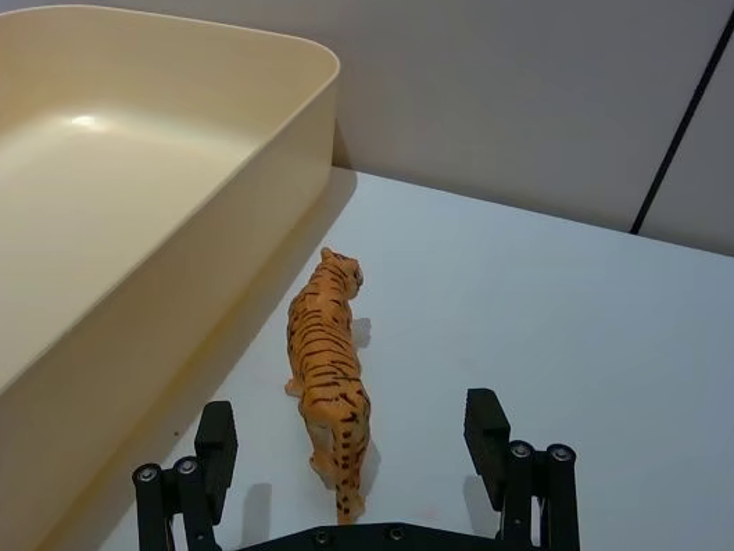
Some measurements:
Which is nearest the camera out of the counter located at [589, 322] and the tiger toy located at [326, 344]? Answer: the tiger toy
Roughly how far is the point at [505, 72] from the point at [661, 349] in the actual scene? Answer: 17.2cm
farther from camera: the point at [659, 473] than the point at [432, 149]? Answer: no
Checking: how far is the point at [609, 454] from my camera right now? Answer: 23.0cm
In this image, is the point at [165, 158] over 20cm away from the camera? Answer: yes
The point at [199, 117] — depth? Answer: 38.6cm
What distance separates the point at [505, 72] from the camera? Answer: 31.8cm
